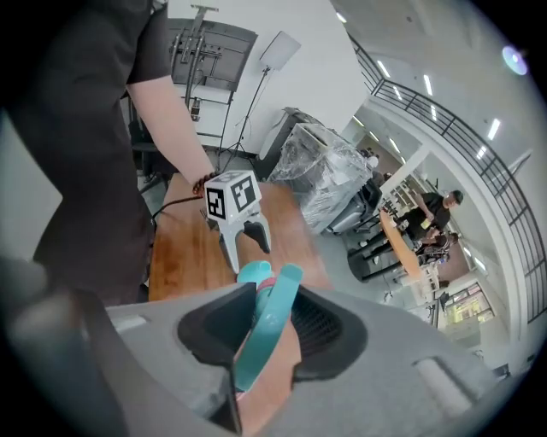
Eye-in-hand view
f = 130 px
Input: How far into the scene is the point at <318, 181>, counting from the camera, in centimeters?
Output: About 79 centimeters
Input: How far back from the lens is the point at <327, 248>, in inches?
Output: About 63 inches
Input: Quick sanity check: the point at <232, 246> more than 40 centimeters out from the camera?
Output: No
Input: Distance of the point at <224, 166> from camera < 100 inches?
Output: Yes
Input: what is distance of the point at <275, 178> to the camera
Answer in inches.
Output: About 39 inches
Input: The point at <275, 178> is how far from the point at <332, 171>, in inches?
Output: About 17 inches
